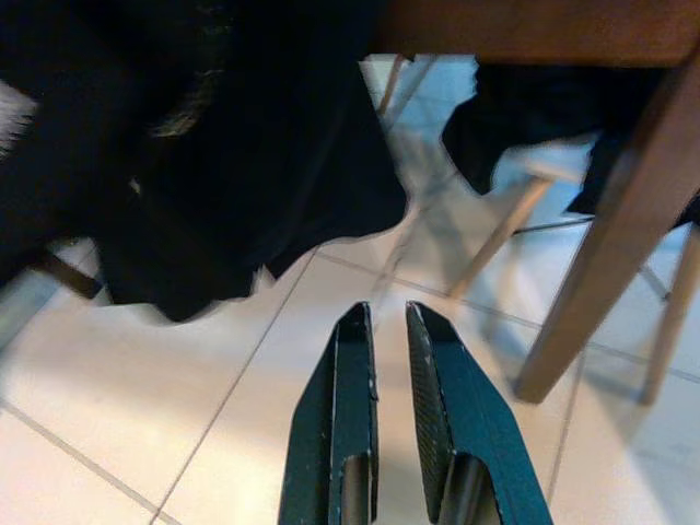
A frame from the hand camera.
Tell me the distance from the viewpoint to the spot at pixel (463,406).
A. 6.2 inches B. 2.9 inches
B
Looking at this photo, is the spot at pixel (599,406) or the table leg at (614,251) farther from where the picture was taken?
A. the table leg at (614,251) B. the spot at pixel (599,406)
B
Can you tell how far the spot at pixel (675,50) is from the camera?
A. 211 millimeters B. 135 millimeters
A
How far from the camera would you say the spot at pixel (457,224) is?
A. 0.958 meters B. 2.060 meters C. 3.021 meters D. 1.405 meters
A
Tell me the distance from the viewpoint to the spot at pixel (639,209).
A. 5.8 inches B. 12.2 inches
B
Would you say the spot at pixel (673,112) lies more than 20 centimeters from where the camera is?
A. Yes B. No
A
